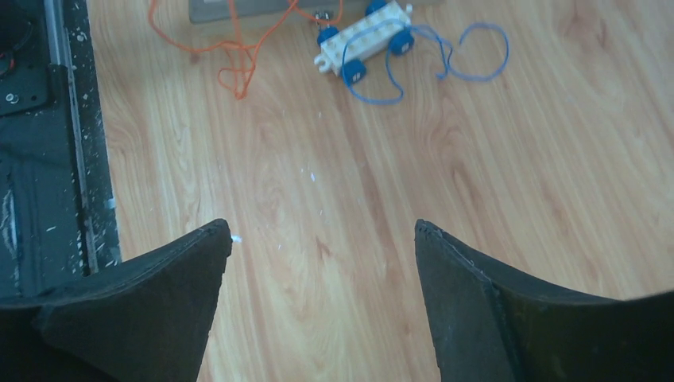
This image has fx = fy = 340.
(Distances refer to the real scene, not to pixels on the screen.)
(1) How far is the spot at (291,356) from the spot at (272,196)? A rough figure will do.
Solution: about 157 millimetres
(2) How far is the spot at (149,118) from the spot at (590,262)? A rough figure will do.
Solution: about 485 millimetres
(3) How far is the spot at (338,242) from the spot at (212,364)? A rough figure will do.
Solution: about 167 millimetres
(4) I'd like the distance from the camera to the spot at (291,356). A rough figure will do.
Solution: about 323 millimetres
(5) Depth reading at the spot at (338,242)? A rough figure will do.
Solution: about 344 millimetres
